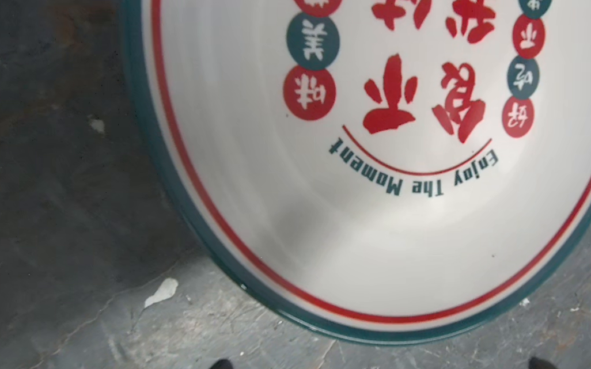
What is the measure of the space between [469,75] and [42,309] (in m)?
0.16

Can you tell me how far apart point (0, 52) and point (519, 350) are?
0.775ft

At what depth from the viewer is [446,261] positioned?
147 millimetres

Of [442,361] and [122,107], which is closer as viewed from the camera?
[122,107]

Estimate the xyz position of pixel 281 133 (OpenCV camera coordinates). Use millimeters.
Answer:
(-3, -16, 132)

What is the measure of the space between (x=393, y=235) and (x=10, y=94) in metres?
0.12

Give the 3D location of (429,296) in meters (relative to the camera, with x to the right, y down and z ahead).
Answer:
(0.052, 0.040, 0.144)

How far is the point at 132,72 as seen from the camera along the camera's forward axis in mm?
107

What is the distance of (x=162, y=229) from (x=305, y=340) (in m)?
0.07

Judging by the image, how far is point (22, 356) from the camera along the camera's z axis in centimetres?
14.1

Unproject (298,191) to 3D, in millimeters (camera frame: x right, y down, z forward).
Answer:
(2, 2, 136)

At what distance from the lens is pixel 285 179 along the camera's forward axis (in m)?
0.13

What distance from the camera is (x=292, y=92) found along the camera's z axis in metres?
0.13

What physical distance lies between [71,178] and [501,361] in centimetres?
19.9

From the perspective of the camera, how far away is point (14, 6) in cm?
12.1

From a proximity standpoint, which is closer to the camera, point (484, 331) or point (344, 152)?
point (344, 152)

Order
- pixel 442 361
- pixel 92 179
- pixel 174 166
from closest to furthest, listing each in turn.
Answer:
1. pixel 174 166
2. pixel 92 179
3. pixel 442 361

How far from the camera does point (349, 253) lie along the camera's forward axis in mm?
140

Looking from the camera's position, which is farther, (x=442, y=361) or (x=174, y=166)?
(x=442, y=361)

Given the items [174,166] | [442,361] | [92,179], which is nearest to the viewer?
[174,166]

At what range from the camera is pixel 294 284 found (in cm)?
13.0

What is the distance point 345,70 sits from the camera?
134 mm

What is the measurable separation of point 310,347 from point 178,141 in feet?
0.31
